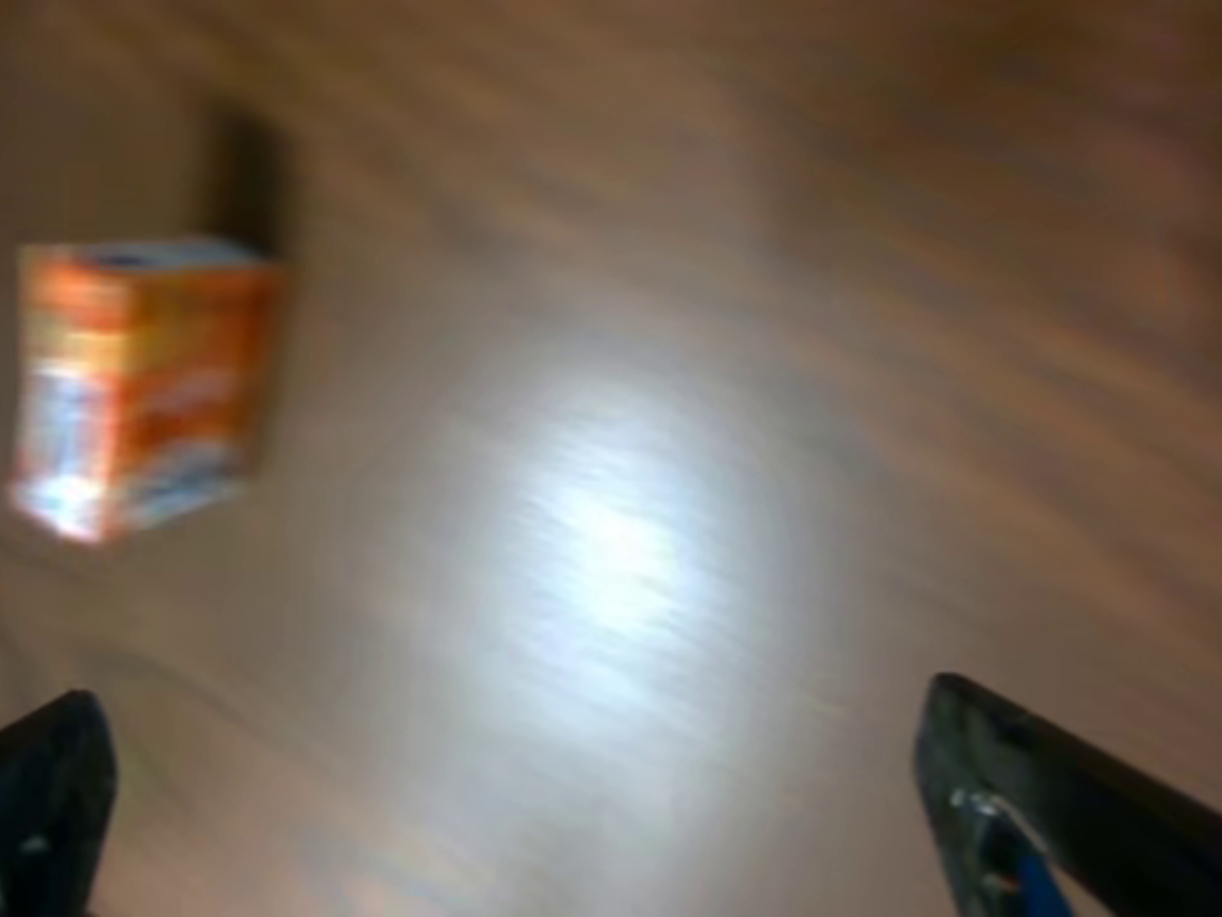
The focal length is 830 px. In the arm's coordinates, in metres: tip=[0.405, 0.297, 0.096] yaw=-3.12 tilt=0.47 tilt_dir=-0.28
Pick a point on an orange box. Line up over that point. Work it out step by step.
Orange box: pixel (146, 309)
Going straight down, the gripper lands at: (706, 487)
Offset right in the picture: about -0.121 m
Offset up in the picture: about 0.038 m
Picture right, in the arm's axes = (cos(yaw), sin(yaw)) = (cos(-3.12), sin(-3.12)) = (-1.000, -0.022)
Picture up, in the arm's axes = (-sin(yaw), cos(yaw)) = (0.022, -1.000)
Move = offset right * picture right + offset up * picture up = -0.121 * (-1.000, -0.022) + 0.038 * (0.022, -1.000) = (0.122, -0.035) m
Goal = tip + move = (0.405, 0.297) + (0.122, -0.035) = (0.527, 0.262) m
Distance to move = sqrt(0.122^2 + (-0.035)^2) = 0.127 m
Already lined up (within 0.02 m)? 0.127 >= 0.02, so no
